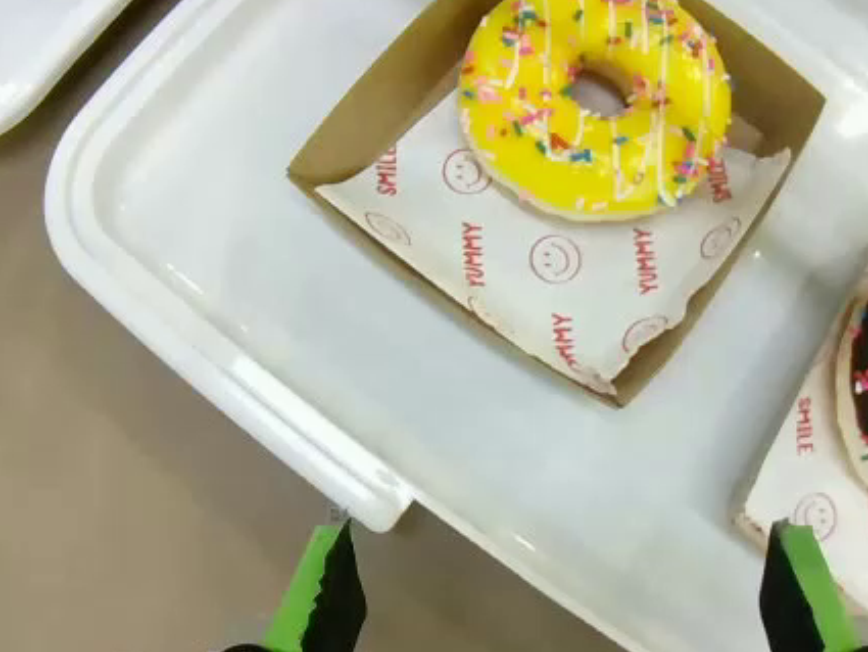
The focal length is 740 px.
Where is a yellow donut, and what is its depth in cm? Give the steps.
Pixel: (585, 164)
Edges: (475, 37), (711, 155)
Size in pixels = √((711 − 475)² + (155 − 37)²) = 264 px
Actual size ≈ 8.9 cm
Depth = focal length × actual size / size in pixels = 740 × 8.9 / 264 = 24.9 cm
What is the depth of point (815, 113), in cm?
24.4
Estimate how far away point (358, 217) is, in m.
0.235
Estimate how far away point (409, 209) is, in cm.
24.8
